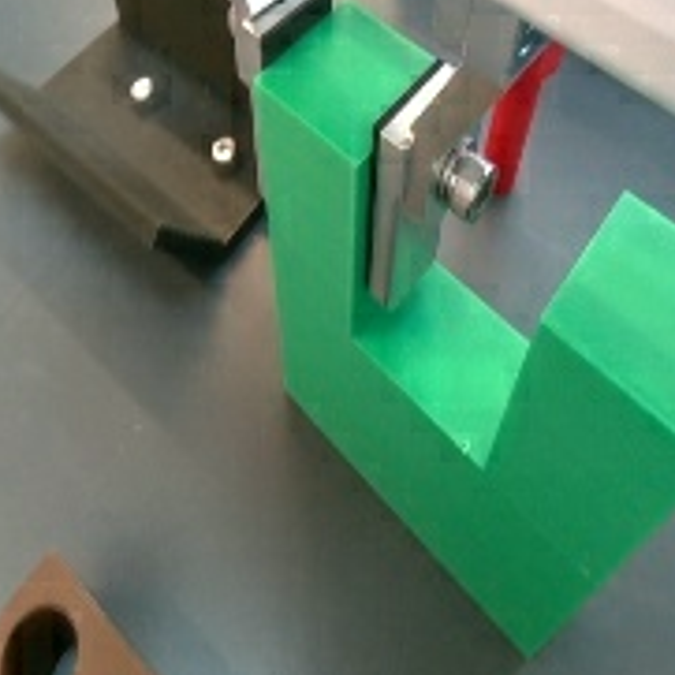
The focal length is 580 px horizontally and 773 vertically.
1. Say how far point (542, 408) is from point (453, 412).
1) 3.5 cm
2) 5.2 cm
1
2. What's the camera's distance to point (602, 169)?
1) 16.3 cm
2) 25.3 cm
2
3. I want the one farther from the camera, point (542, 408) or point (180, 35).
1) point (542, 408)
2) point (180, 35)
2
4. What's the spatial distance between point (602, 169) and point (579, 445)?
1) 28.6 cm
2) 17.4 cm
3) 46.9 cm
2
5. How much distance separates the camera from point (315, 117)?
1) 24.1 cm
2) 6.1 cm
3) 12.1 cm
3
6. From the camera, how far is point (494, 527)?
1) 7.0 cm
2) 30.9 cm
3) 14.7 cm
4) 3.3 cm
3
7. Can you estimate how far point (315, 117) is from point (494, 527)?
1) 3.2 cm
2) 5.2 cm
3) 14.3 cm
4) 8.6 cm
4
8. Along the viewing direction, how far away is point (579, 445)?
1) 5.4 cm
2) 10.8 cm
2
